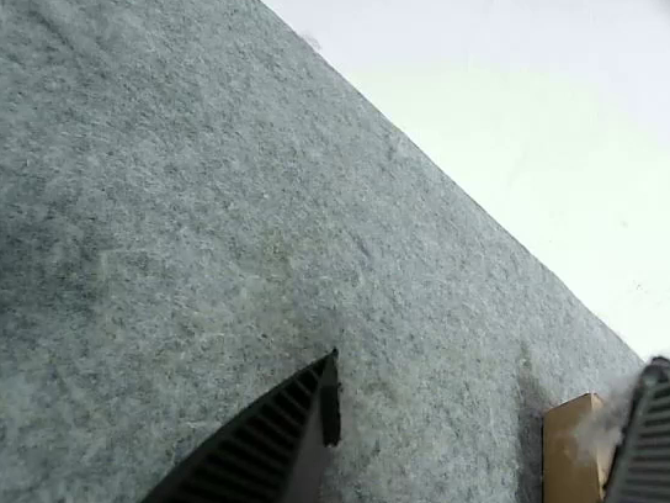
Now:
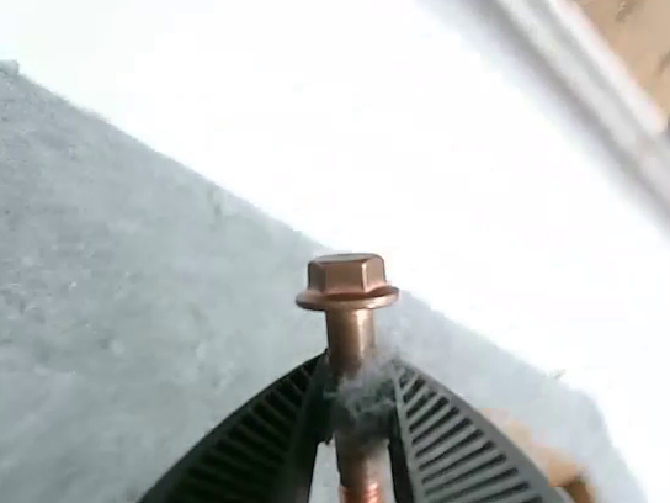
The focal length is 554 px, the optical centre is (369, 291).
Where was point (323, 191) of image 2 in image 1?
[490, 154]
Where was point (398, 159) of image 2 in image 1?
[577, 136]
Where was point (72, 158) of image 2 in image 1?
[276, 76]
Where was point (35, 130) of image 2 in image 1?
[250, 42]
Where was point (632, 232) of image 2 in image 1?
out of view
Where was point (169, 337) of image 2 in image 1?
[333, 263]
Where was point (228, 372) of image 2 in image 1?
[376, 309]
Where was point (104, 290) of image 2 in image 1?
[288, 206]
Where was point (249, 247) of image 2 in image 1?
[410, 194]
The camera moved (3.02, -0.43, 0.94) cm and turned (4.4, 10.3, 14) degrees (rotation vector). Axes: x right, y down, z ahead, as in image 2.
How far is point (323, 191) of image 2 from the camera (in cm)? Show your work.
Match in image 1: (490, 154)
Lens distortion: small
Corrected for the turn = (490, 154) rotated by (-4.4, -10.3, -14) degrees = (358, 188)
Shift in x = 358 - 323 = 35 px
Pixels from centre = 358 - 369 = -11 px
Depth = (focal length * move right - pixels from centre * move ahead) / shift = (554 * 3.02 - (-11) * 0.94) / 35 = (1673.08 - (-10.34)) / 35 = 1683.42 / 35 = 48.1 cm
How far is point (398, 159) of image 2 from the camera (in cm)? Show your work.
Match in image 1: (577, 136)
Lens distortion: small
Corrected for the turn = (577, 136) rotated by (-4.4, -10.3, -14) degrees = (432, 155)
Shift in x = 432 - 398 = 34 px
Pixels from centre = 432 - 369 = 63 px
Depth = (focal length * move right - pixels from centre * move ahead) / shift = (554 * 3.02 - 63 * 0.94) / 34 = (1673.08 - 59.22) / 34 = 1613.86 / 34 = 47.5 cm
